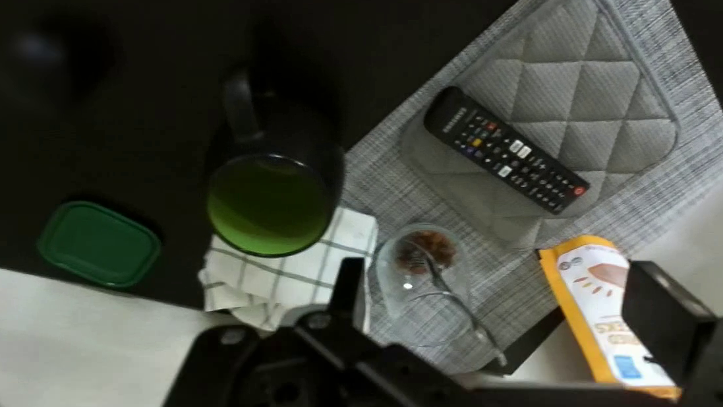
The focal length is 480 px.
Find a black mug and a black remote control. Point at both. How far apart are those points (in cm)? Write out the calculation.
Black mug: pixel (275, 156), depth ≈ 30.6 cm
Black remote control: pixel (460, 121), depth ≈ 39.3 cm
Offset across the image ≈ 13.3 cm
Depth offset = 39.3 − 30.6 = 8.7 cm
Straight-line distance = √(offset across the image² + depth offset²) = √(13.3² + 8.7²) = 15.9 cm
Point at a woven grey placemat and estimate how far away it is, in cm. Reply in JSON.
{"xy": [513, 299], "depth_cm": 57.5}
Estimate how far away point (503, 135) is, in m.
0.405
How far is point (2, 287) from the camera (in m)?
0.460
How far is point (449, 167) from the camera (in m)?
0.445
